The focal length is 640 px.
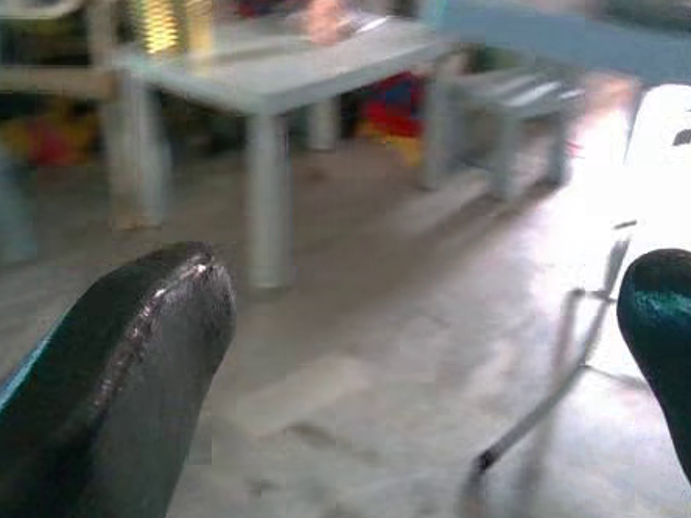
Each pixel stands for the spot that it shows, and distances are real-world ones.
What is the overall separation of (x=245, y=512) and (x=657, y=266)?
3.210 feet

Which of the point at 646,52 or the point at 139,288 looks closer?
the point at 139,288

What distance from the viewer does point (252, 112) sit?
1.233 m

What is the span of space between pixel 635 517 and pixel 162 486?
1067 mm

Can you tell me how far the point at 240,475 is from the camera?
3.362ft

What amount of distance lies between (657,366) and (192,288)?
0.067 meters

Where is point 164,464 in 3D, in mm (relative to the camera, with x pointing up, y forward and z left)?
(-25, 81, 22)

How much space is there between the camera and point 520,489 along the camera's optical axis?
1.004 metres

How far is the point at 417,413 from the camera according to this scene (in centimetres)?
113.5

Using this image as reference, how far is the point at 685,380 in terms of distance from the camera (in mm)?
81

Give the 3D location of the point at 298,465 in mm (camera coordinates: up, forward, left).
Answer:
(-332, 1038, 75)

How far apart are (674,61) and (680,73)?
0.012m

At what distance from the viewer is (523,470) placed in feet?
3.395

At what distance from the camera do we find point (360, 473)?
3.370 ft

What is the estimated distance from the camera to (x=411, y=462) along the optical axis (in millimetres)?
1045

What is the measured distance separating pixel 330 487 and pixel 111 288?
3.253 ft

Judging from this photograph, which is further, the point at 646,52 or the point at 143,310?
the point at 646,52

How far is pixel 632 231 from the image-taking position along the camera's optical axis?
0.998 metres

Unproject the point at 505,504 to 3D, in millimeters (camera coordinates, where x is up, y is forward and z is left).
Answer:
(-383, 983, -249)
